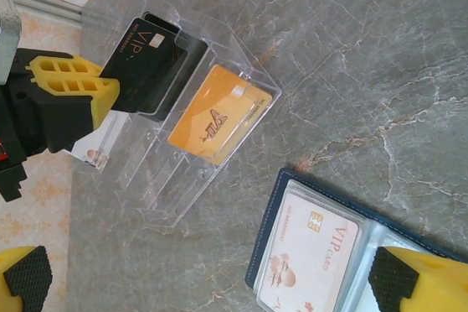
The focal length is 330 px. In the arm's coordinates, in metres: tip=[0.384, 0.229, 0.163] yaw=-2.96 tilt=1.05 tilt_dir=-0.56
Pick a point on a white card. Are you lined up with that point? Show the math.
White card: at (310, 262)
Where the gripper would land if lowered straight down: (413, 228)
Gap right in the image: about -0.061 m
Gap up in the image: about -0.025 m
Image right, in the arm's axes = (cos(yaw), sin(yaw)) = (cos(-2.96), sin(-2.96)) = (-0.984, -0.181)
Image up, in the arm's axes = (-sin(yaw), cos(yaw)) = (0.181, -0.984)
Move = gap right * image right + gap up * image up = -0.061 * (-0.984, -0.181) + (-0.025) * (0.181, -0.984) = (0.055, 0.036) m
New position = tip + move = (0.384, 0.229) + (0.055, 0.036) = (0.439, 0.265) m
Distance to move = sqrt(0.055^2 + 0.036^2) = 0.066 m
Lined up (within 0.02 m)? 0.066 >= 0.02, so no
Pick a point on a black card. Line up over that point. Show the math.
Black card: at (146, 61)
Where the gripper would land if lowered straight down: (413, 228)
Gap right in the image: about -0.142 m
Gap up in the image: about 0.121 m
Image right, in the arm's axes = (cos(yaw), sin(yaw)) = (cos(-2.96), sin(-2.96)) = (-0.984, -0.181)
Image up, in the arm's axes = (-sin(yaw), cos(yaw)) = (0.181, -0.984)
Move = gap right * image right + gap up * image up = -0.142 * (-0.984, -0.181) + 0.121 * (0.181, -0.984) = (0.162, -0.093) m
New position = tip + move = (0.384, 0.229) + (0.162, -0.093) = (0.546, 0.136) m
Distance to move = sqrt(0.162^2 + (-0.093)^2) = 0.187 m
Lined up before moving (within 0.02 m)? 0.187 >= 0.02, so no
